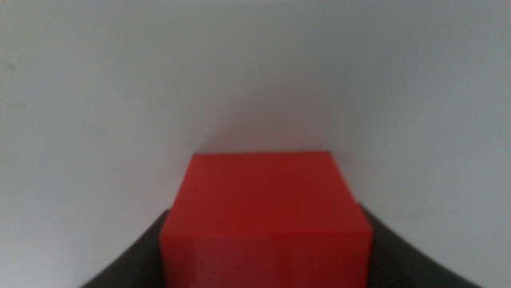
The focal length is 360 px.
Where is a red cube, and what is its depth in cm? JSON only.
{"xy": [267, 228], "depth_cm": 8.8}
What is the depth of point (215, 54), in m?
0.119
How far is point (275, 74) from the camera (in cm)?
12.3
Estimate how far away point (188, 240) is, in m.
0.086
